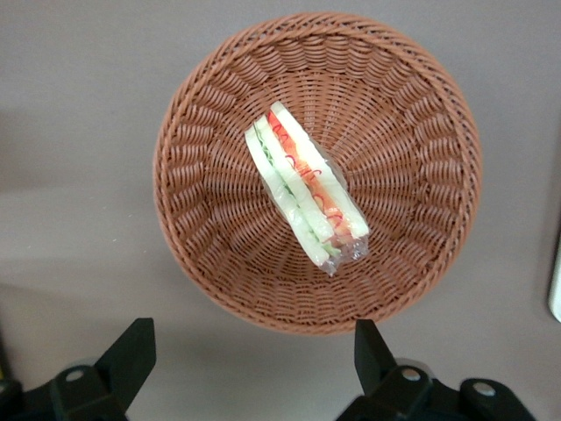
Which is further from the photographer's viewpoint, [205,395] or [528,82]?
[205,395]

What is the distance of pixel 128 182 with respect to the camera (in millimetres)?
367

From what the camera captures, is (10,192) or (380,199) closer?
(380,199)

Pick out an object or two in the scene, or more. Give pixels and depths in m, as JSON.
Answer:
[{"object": "basket", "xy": [202, 220], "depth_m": 0.350}, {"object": "sandwich", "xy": [306, 184], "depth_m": 0.259}]

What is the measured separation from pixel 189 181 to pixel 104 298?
19.6 cm

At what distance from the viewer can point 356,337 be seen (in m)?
0.143

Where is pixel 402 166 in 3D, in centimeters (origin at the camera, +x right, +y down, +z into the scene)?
(11.7, -4.8, 33.2)

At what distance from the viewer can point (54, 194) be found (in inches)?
14.71

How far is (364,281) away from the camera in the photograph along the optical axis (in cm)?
36.1

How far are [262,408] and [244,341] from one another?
10.4 cm

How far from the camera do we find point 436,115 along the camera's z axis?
0.964 ft

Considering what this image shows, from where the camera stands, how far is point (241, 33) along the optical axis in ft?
0.883

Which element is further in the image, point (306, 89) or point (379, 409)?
point (306, 89)

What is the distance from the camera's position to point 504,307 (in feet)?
1.272

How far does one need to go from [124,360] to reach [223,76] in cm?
23.9

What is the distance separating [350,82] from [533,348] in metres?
0.376

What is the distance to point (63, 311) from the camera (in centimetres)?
41.5

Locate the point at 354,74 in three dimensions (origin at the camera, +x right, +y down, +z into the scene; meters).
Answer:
(0.066, -0.129, 0.312)
